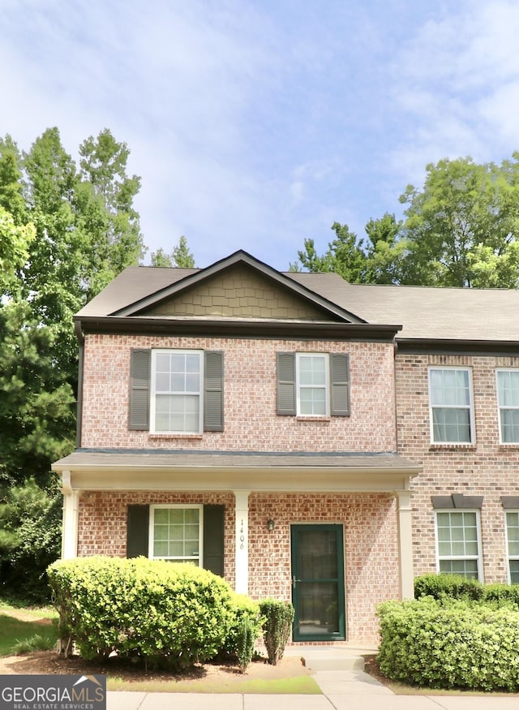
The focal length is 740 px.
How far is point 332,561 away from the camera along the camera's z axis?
548 inches

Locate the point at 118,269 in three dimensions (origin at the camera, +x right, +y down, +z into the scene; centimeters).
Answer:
(-552, -334, 2905)

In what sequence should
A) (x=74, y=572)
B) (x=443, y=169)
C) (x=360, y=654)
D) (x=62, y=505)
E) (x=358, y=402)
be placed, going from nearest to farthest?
(x=74, y=572) → (x=360, y=654) → (x=358, y=402) → (x=62, y=505) → (x=443, y=169)

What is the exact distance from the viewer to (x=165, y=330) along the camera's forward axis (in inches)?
577

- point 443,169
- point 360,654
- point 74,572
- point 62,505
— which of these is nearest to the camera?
point 74,572

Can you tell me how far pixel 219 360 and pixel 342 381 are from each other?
8.21ft

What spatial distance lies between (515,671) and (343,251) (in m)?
26.2

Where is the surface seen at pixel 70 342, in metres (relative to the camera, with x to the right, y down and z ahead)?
(-6.12, -0.39, 24.02)

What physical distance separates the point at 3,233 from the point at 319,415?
707cm

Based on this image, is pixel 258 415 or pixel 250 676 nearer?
pixel 250 676

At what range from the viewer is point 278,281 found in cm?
1522

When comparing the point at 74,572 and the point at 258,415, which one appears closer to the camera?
the point at 74,572

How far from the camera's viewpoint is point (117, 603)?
10.1 m

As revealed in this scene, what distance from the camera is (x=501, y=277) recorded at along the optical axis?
3216 centimetres

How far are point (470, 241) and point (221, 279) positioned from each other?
75.4ft

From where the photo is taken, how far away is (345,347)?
15.1 m

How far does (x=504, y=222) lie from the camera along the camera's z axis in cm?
3453

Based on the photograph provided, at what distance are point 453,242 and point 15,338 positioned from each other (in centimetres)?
2155

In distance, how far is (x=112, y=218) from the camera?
29625 mm

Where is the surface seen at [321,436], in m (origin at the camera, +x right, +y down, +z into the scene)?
(1.22, 1.60, 14.59)

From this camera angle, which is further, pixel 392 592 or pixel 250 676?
pixel 392 592

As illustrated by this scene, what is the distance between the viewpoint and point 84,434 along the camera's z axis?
13977mm

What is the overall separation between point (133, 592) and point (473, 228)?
29.1 meters
